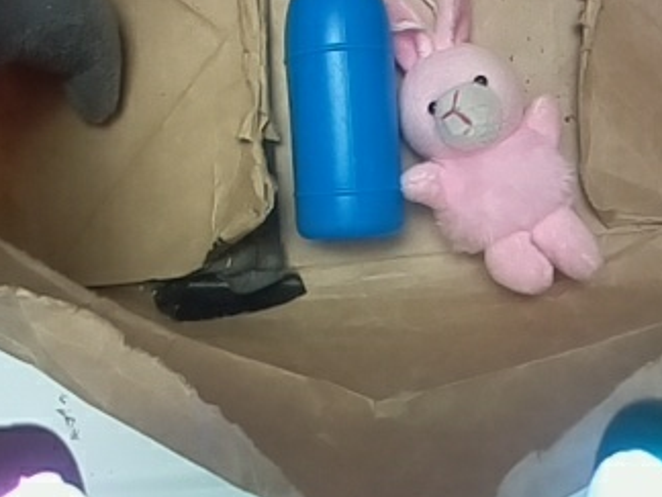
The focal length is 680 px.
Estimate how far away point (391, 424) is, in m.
0.160
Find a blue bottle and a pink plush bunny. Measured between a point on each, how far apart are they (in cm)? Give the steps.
Blue bottle: pixel (336, 41), depth ≈ 20.2 cm
Pink plush bunny: pixel (495, 181), depth ≈ 20.2 cm
Difference across the image ≈ 6.3 cm
Depth difference = 20.2 - 20.2 = 0.0 cm
Total distance = sqrt(difference across the image^2 + depth difference^2) = sqrt(6.3^2 + 0.0^2) = 6.3 cm
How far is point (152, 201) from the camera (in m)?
0.237
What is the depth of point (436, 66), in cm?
20.7
